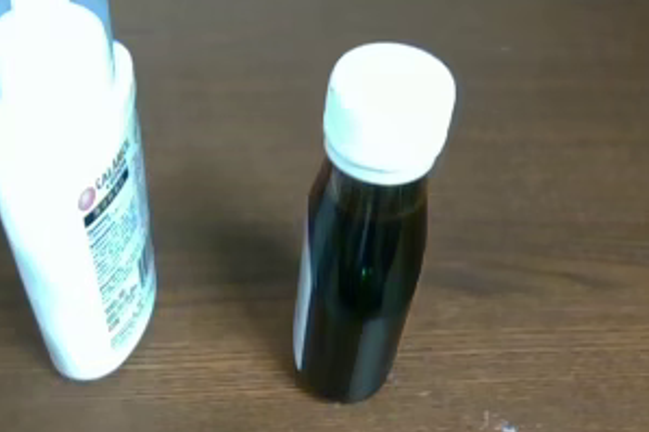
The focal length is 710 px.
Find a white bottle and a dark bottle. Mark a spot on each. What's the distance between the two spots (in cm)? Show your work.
White bottle: pixel (59, 133), depth ≈ 16.7 cm
Dark bottle: pixel (391, 94), depth ≈ 16.3 cm
Difference in the image plane ≈ 7.9 cm
Depth difference = 16.7 − 16.3 = 0.4 cm
Distance = √(difference in the image plane² + depth difference²) = √(7.9² + 0.4²) = 7.9 cm
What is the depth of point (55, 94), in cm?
16.4
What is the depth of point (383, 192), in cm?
17.3
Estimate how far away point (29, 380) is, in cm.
23.8
